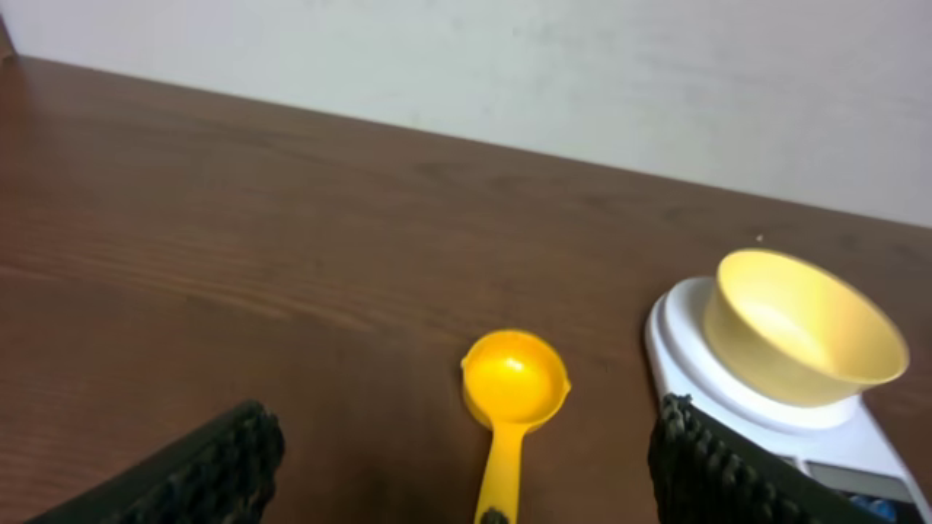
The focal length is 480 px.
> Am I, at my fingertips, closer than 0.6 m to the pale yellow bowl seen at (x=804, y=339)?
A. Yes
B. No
A
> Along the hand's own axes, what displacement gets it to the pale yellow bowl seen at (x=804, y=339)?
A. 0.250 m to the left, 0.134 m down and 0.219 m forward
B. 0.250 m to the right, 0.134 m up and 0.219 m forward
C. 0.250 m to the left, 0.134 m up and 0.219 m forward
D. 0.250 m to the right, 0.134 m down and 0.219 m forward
D
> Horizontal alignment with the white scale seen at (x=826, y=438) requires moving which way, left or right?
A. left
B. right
B
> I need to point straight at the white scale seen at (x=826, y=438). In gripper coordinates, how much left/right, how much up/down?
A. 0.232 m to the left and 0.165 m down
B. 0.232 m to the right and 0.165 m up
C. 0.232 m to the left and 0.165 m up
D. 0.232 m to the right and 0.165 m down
D
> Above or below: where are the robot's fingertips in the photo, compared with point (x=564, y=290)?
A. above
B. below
B
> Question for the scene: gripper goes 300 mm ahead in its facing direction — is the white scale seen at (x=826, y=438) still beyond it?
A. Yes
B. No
B
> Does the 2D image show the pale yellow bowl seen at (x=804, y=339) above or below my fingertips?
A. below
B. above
B
